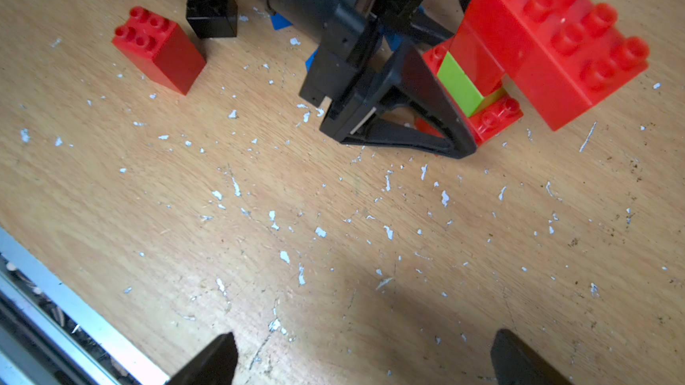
Query: How far do you have to raise or lower the gripper, in its own frame, to point straight at the lime green brick @ (x=460, y=86)?
A: 71 millimetres up
B: 71 millimetres down
Result: A
Query: For alignment with the lime green brick @ (x=460, y=86), what lateral step should the arm take?
A: 56 millimetres to the left
B: 56 millimetres to the right
Result: B
Query: Does the TCP fall short of the lime green brick @ (x=460, y=86) after 70 millimetres along its heading?
A: Yes
B: No
Result: A
